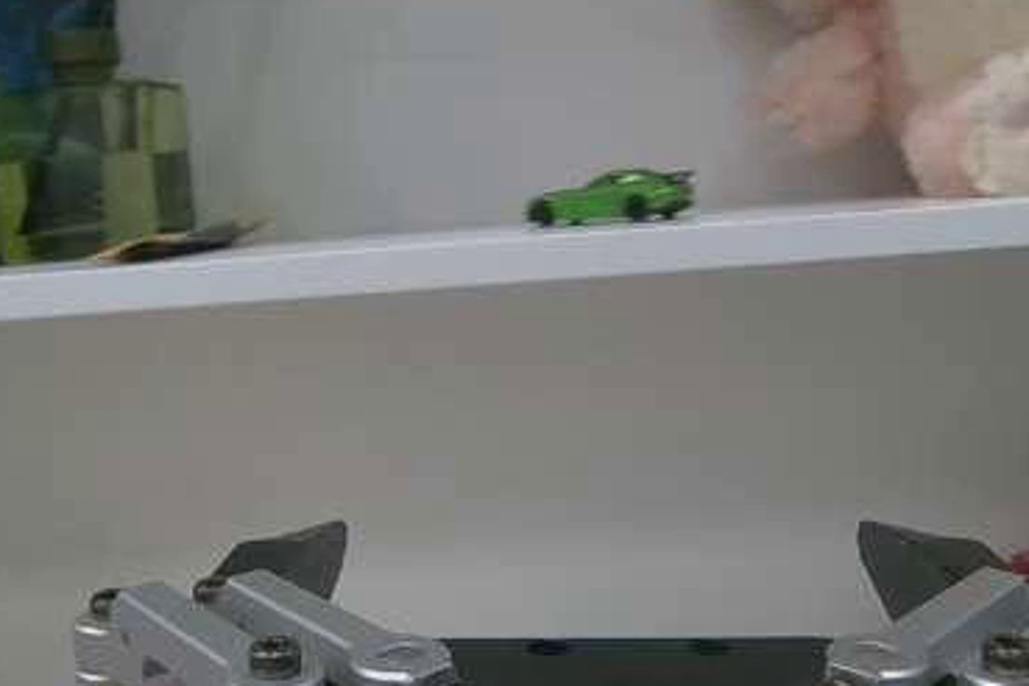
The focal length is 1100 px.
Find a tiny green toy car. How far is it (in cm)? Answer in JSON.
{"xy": [628, 193], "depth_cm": 50.4}
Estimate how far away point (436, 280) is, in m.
0.446
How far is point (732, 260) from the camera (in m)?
0.443
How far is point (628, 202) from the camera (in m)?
0.503
